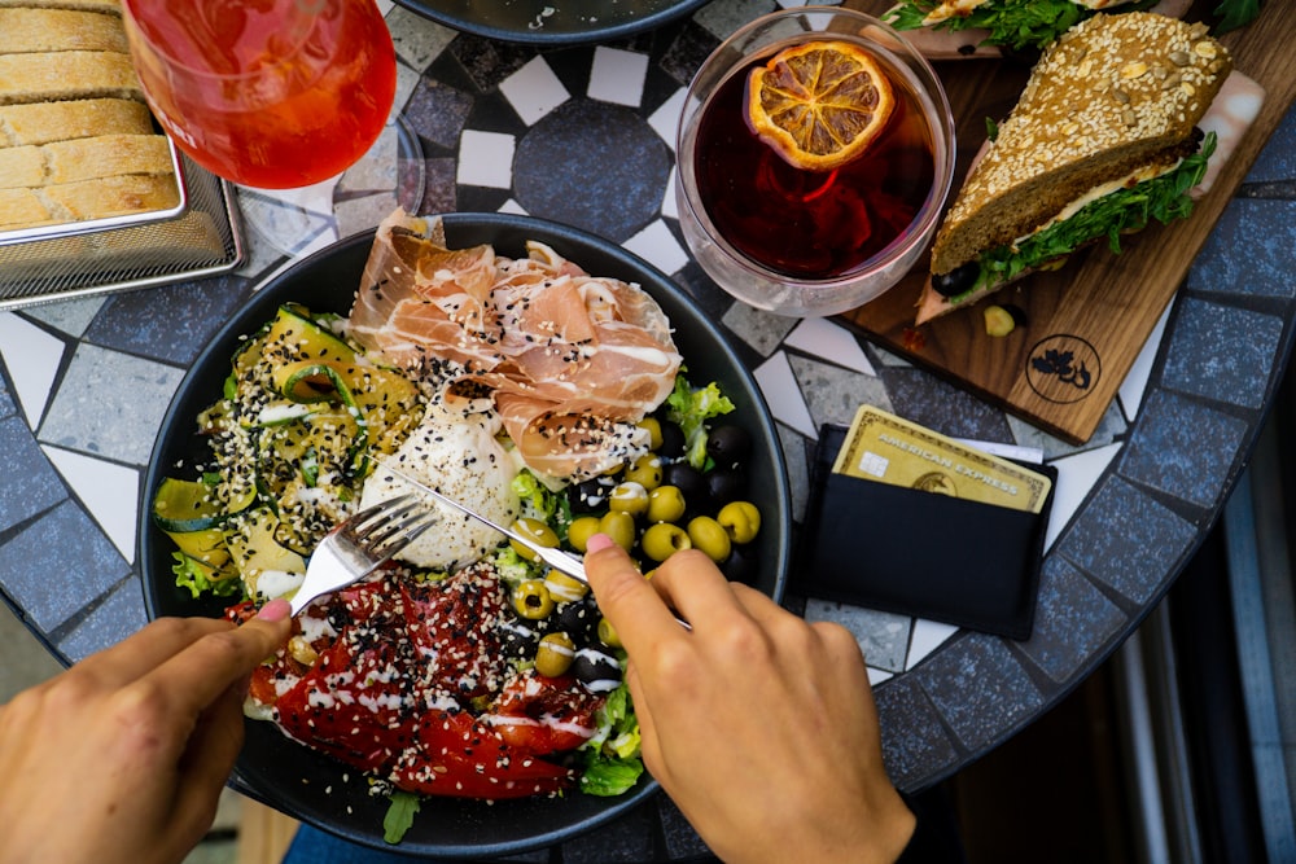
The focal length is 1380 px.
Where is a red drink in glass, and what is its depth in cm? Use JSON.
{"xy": [809, 198], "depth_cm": 53.5}
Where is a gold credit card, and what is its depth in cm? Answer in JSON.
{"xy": [933, 463], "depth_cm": 57.1}
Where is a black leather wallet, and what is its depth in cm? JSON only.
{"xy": [919, 551], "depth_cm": 56.6}
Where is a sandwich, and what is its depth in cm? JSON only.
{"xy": [1082, 154], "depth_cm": 53.2}
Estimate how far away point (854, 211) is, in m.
0.534
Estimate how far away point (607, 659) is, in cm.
53.5
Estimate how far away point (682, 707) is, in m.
0.419
